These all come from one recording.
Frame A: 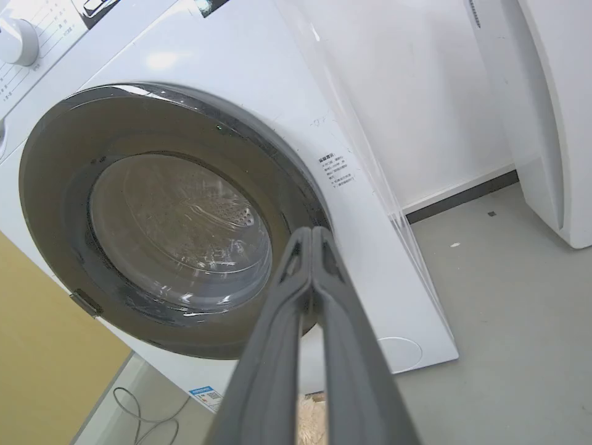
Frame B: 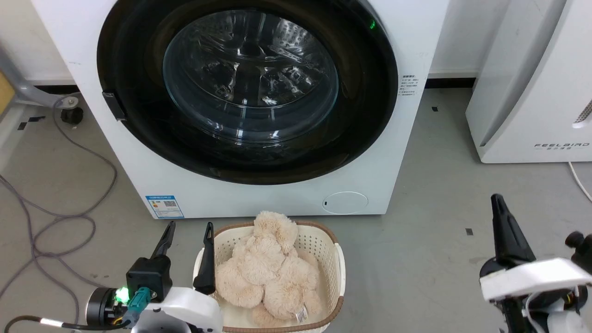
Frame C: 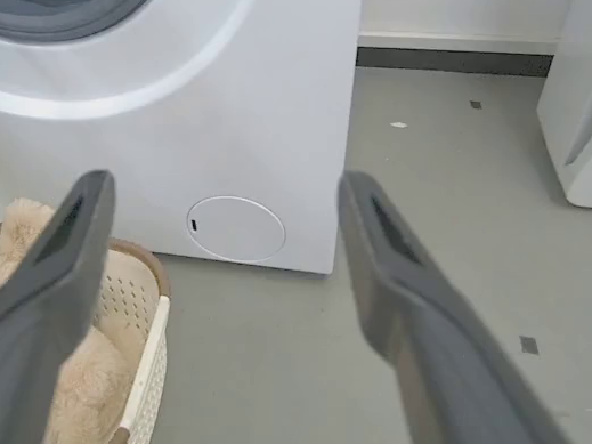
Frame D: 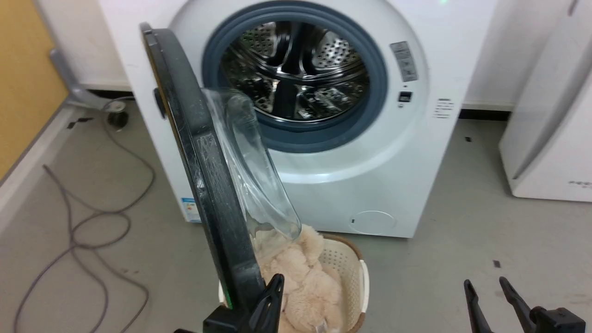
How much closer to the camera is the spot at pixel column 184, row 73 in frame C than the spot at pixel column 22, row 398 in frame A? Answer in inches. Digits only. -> 15.5
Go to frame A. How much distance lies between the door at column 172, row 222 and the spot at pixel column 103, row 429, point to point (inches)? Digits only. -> 39.1
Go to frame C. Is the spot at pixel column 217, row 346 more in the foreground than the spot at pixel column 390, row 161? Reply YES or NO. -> YES
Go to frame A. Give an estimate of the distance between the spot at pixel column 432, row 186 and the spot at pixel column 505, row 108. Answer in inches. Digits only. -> 13.1
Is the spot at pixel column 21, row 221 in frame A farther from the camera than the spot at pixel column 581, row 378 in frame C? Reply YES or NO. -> NO
